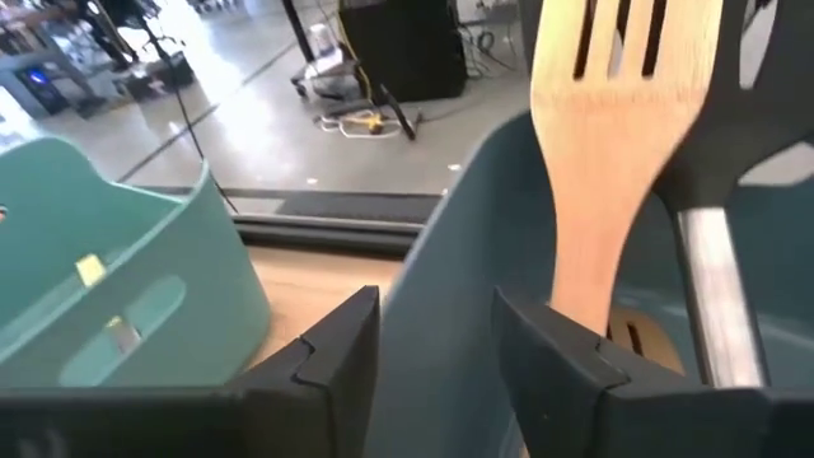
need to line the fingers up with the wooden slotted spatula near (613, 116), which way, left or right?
Right.
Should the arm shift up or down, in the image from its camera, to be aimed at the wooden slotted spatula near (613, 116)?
Up.
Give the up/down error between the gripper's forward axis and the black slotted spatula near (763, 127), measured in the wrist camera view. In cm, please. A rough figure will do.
4 cm up.
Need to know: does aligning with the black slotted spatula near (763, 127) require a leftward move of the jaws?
No.
